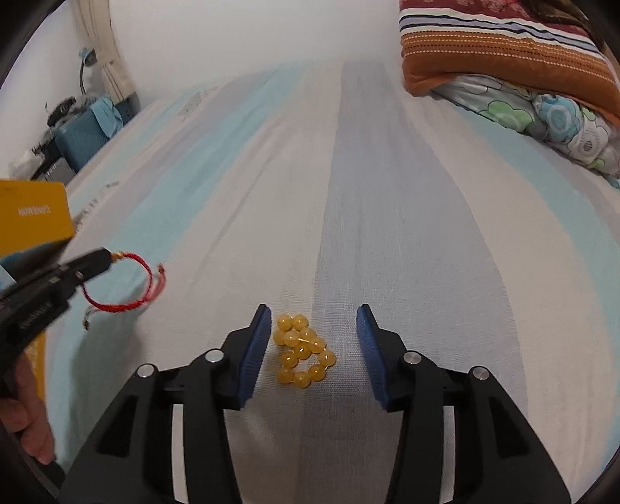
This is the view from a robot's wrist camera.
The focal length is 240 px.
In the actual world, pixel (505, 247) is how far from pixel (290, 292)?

around 0.191 m

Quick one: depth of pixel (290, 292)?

around 0.165 m

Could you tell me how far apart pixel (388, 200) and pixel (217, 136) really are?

around 0.370 m

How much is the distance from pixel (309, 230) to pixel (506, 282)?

around 0.173 m

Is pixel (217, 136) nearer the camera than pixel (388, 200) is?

no

